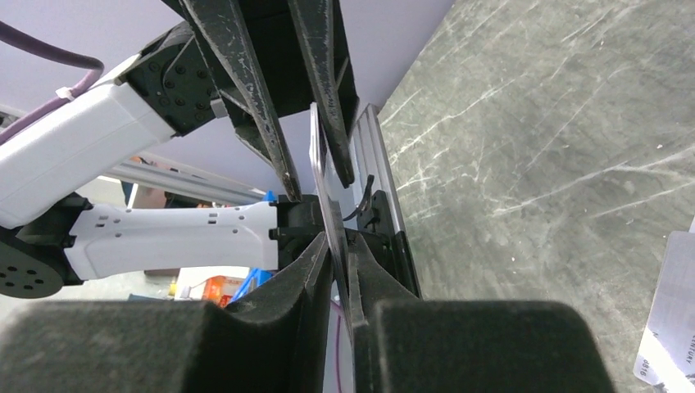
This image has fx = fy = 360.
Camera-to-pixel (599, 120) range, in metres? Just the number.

0.259

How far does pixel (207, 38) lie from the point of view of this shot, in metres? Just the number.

0.138

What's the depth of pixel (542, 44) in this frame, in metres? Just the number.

0.324

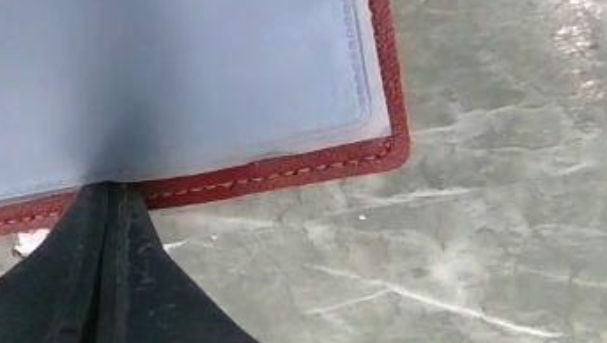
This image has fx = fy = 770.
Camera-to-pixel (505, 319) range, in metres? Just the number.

0.173

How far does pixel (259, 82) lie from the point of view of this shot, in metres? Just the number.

0.128

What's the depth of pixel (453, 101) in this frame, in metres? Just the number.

0.143

